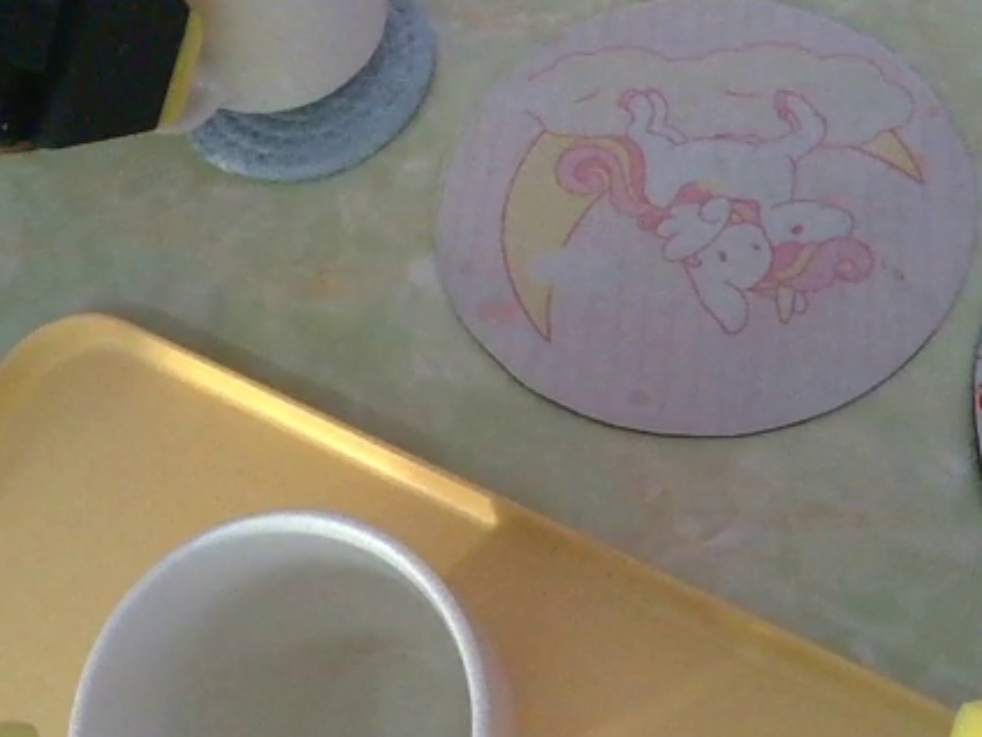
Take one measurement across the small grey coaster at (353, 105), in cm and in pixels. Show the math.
Real size ~ 9.5 cm
Edges: (239, 175), (432, 30)
Size in the image = sqrt((432 - 239)**2 + (175 - 30)**2) = 241 px
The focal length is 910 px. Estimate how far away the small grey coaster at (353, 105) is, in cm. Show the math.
Distance from the camera = focal length * real size / size in the image = 910 * 9.5 / 241 = 35.9 cm
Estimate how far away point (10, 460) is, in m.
0.315
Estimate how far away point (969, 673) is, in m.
0.243
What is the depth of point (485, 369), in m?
0.302
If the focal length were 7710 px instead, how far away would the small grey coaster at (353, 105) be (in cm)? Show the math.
Distance from the camera = focal length * real size / size in the image = 7710 * 9.5 / 241 = 303.9 cm
